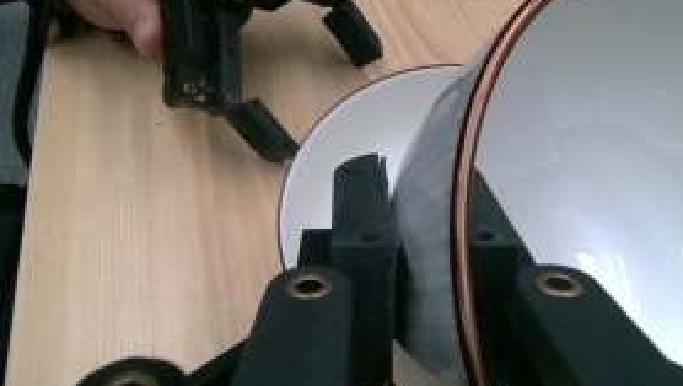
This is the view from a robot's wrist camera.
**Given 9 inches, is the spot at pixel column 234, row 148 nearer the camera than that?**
No

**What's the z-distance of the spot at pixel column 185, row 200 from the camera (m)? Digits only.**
0.279

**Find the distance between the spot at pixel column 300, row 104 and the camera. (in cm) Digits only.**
32.4

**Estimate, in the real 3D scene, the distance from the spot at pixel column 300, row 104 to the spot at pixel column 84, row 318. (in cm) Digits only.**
16.3

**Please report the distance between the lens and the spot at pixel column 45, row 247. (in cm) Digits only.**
26.1

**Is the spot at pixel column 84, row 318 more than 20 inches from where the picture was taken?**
No

